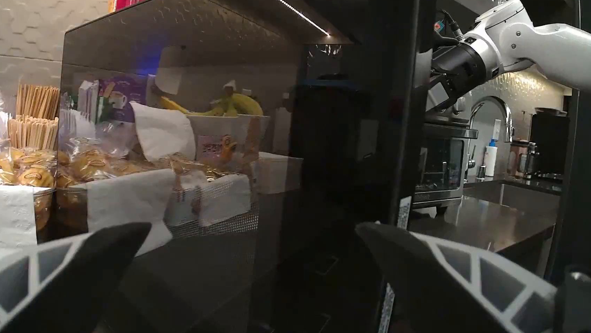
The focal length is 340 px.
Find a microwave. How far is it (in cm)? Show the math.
Pixel: (443, 146)
Edges: (439, 208), (451, 122)
Size in pixels = √((451 − 439)² + (208 − 122)²) = 87 px
Actual size ≈ 22.0 cm
Distance = focal length × actual size / size in pixels = 340 × 22.0 / 87 = 86.0 cm
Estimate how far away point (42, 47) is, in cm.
70.7
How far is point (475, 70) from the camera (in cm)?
45.2
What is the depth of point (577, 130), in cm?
77.5
